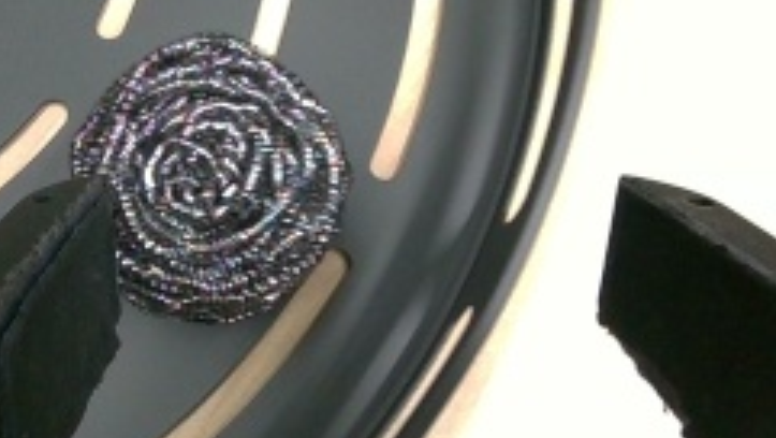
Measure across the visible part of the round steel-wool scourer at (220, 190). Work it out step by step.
True size ~ 5.7 cm
Edge pixels: (163, 46), (267, 306)
Size in the image = sqrt((267 - 163)**2 + (306 - 46)**2) = 280 px
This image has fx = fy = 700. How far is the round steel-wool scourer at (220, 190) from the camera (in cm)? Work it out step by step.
Depth = focal length * true size / size in the image = 700 * 5.7 / 280 = 14.2 cm
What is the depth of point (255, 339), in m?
0.168
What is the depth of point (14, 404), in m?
0.067
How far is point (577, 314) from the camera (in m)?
0.172
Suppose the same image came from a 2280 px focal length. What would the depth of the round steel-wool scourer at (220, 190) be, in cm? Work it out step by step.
Depth = focal length * true size / size in the image = 2280 * 5.7 / 280 = 46.4 cm
